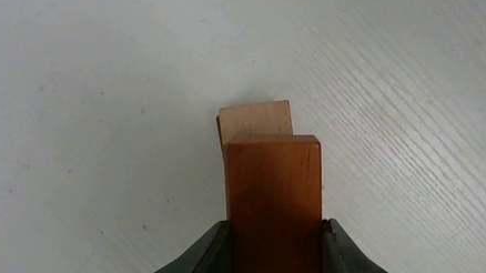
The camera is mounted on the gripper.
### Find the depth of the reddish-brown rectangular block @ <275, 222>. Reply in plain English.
Roughly 0.139 m from the viewpoint.

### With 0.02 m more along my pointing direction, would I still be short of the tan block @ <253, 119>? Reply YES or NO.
YES

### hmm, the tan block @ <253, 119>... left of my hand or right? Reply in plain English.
Should be left.

